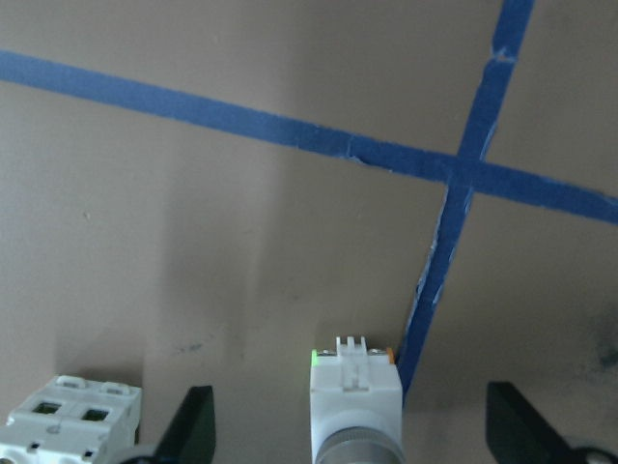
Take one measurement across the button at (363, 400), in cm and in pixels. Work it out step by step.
Physical size: about 3.0 cm
Edge pixels: (310, 400), (402, 400)
Size in the image = 402 - 310 = 92 px
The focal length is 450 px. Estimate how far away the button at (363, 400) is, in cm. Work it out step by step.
Depth = focal length * physical size / size in the image = 450 * 3.0 / 92 = 14.7 cm
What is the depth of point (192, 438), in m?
0.118
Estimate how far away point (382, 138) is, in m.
0.157
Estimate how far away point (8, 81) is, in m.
0.155
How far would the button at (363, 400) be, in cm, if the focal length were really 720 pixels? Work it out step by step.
Depth = focal length * physical size / size in the image = 720 * 3.0 / 92 = 23.5 cm
